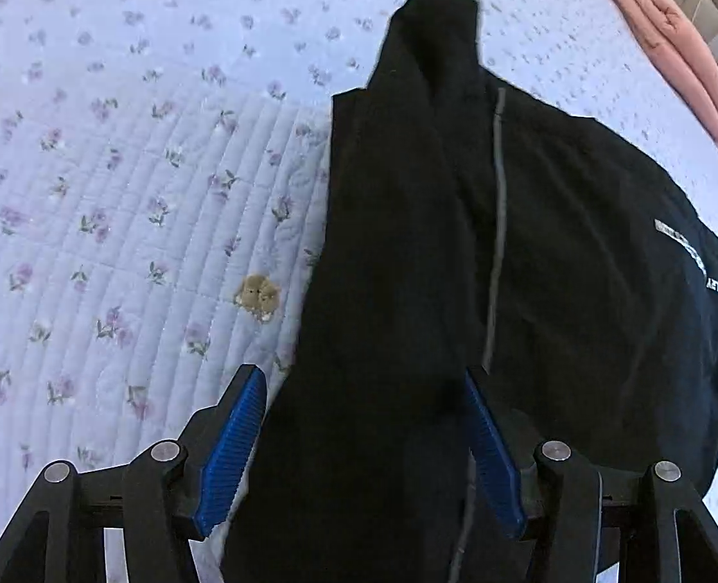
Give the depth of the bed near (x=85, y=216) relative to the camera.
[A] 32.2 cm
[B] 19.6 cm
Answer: [B]
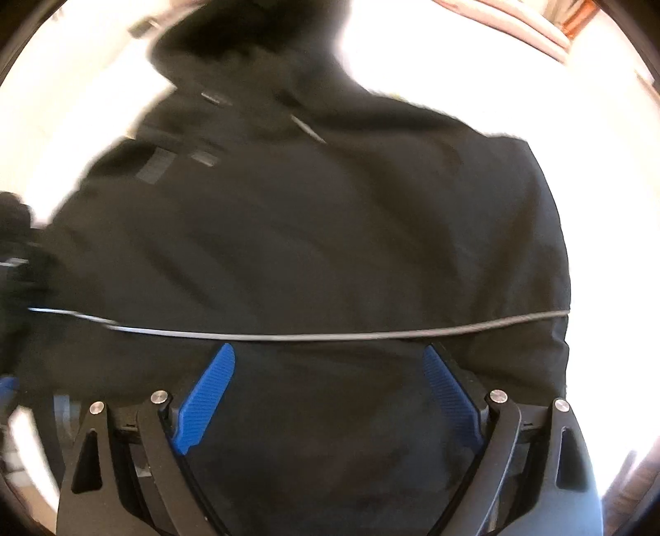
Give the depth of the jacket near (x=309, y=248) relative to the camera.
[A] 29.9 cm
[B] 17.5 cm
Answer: [B]
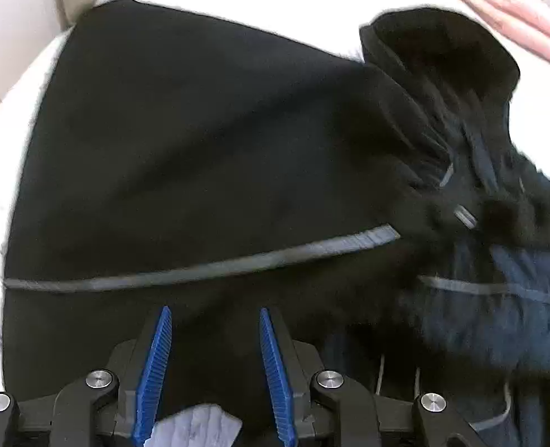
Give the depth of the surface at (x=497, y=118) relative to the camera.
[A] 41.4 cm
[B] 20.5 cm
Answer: [A]
